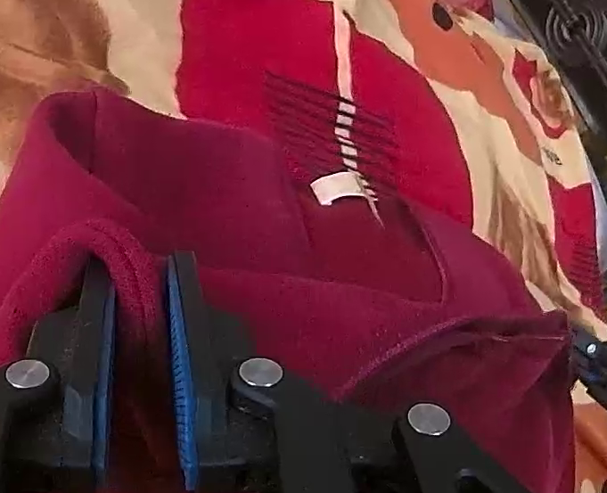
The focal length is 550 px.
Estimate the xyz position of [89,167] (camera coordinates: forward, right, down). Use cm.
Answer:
(15.2, -6.3, -2.3)

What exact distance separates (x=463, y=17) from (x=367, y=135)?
45.2 cm

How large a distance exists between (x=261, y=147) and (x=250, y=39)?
0.136 m

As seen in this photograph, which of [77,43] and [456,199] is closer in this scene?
[77,43]

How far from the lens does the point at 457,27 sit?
56.1cm

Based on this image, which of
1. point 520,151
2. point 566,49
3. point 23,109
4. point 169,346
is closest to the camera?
point 169,346

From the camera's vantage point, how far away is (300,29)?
0.366 meters

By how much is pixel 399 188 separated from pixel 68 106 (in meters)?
0.279

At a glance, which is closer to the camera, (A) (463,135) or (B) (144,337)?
(B) (144,337)

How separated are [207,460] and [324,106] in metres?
0.319

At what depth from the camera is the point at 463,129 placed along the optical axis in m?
0.466

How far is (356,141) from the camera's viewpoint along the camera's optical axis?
1.237ft

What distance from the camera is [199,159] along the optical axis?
206mm

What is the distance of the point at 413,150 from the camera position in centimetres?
41.0

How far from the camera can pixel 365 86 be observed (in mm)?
393

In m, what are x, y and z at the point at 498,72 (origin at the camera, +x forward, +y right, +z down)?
(0.646, 0.259, -0.201)

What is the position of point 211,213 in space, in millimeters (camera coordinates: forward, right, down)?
(201, -34, -12)

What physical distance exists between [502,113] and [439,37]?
0.345ft

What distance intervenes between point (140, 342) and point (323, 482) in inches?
1.93

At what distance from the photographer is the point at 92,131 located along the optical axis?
156mm

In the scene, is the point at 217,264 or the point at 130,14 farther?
the point at 130,14

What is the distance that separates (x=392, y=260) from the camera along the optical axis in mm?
267

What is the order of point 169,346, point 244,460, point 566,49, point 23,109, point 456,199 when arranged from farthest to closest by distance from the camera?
1. point 566,49
2. point 456,199
3. point 23,109
4. point 169,346
5. point 244,460
